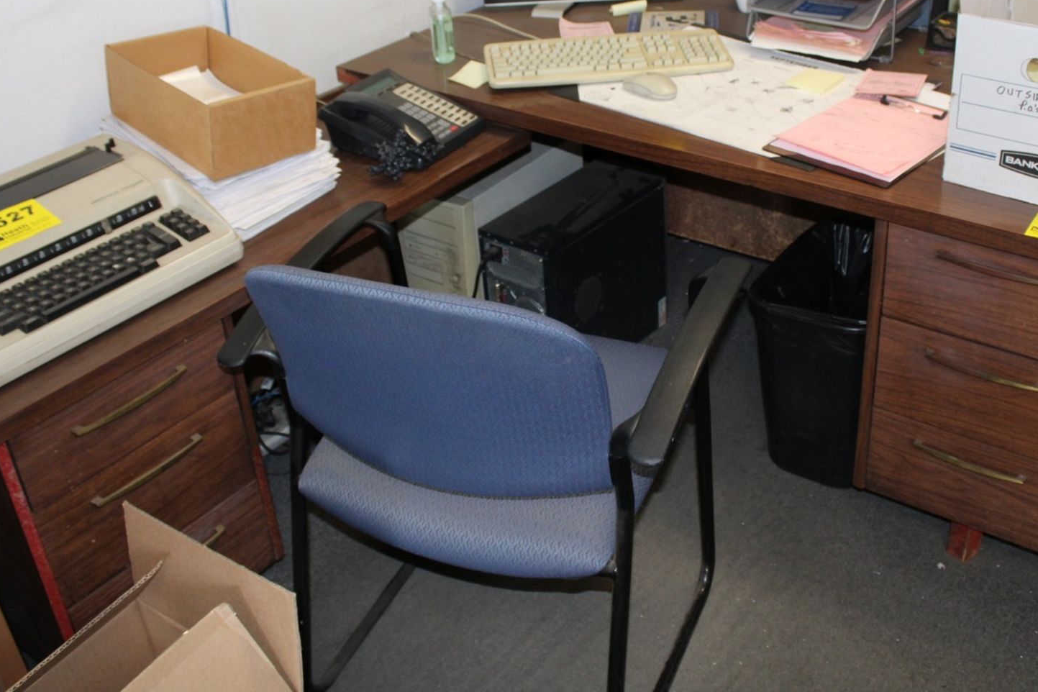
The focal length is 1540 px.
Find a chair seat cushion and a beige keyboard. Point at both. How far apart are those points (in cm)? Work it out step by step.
Chair seat cushion: pixel (490, 517), depth ≈ 202.3 cm
Beige keyboard: pixel (604, 57), depth ≈ 266.3 cm
Offset in the image plane ≈ 69.6 cm
Depth offset = 266.3 − 202.3 = 64.0 cm
Total distance = √(offset in the image plane² + depth offset²) = √(69.6² + 64.0²) = 94.6 cm
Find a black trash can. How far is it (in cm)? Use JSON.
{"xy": [813, 347], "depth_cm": 251.6}
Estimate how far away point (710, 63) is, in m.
2.627
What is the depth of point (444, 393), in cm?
184.5
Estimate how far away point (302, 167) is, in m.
2.423
